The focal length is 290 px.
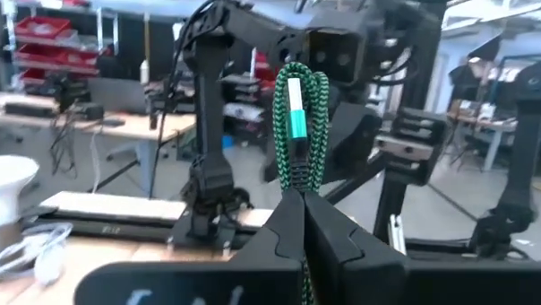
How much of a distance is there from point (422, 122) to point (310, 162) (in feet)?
0.479

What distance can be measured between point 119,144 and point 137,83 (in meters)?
1.291

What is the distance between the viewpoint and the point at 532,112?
0.501 metres

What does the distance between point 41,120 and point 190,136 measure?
84.5 centimetres

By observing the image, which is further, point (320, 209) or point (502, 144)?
point (502, 144)

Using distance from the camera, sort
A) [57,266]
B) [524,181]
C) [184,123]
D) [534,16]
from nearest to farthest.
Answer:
[57,266] → [524,181] → [184,123] → [534,16]

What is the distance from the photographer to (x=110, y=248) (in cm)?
54.5

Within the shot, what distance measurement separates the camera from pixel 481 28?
4093 millimetres

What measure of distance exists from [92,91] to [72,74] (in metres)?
0.199

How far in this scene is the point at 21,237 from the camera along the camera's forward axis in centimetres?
48.6

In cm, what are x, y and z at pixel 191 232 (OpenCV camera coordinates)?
(-15.8, 16.0, 57.9)

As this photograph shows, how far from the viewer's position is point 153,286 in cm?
3.5

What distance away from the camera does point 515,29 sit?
12.945ft

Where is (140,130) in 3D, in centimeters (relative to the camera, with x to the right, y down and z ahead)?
(-76.7, -12.9, 172.3)

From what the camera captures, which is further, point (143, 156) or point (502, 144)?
point (502, 144)

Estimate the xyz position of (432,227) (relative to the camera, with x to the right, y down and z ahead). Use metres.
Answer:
(1.410, 0.653, 2.475)

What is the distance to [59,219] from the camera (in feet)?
1.985

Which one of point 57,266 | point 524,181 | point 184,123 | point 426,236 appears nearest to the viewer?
point 57,266

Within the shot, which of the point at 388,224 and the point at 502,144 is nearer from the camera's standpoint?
the point at 388,224

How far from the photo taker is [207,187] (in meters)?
0.527

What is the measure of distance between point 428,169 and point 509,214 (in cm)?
48.8

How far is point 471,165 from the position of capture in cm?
450.4

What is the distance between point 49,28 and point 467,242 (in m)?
5.167
